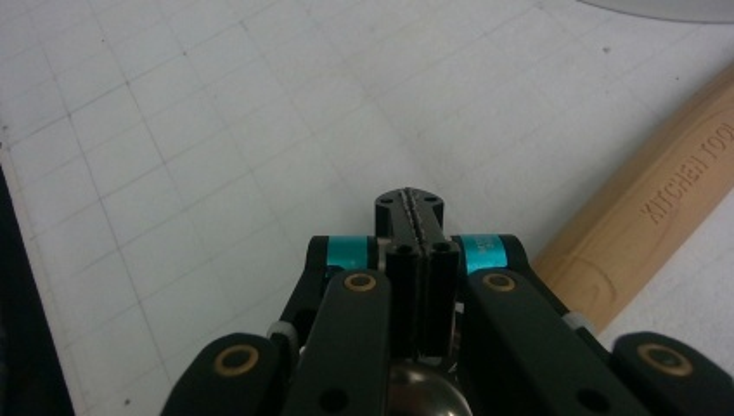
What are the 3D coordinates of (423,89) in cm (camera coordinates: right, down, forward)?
(1.9, -4.0, 12.7)

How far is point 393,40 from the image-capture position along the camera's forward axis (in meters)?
0.13

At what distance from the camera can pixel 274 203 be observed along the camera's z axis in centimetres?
11.9

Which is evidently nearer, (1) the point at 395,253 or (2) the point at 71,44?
(1) the point at 395,253

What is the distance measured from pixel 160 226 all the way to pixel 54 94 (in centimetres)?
7.3

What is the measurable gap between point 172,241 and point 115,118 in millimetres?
54

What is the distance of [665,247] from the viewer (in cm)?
10.0

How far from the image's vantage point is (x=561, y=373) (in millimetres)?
49

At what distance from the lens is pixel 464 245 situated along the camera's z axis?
0.08 m

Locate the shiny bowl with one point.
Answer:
[424,390]

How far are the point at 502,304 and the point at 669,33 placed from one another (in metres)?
0.13

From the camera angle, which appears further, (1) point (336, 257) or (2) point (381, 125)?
(2) point (381, 125)

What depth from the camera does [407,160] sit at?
12.0 cm

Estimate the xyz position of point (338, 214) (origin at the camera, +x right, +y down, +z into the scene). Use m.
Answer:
(-0.009, 0.002, 0.117)

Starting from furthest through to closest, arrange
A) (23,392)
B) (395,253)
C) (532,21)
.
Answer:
(532,21), (23,392), (395,253)

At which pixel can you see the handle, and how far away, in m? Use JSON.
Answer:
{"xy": [639, 215], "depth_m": 0.101}

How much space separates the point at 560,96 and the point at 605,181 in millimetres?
31

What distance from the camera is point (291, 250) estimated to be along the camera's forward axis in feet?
0.38

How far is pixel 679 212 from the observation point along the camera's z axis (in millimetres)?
101
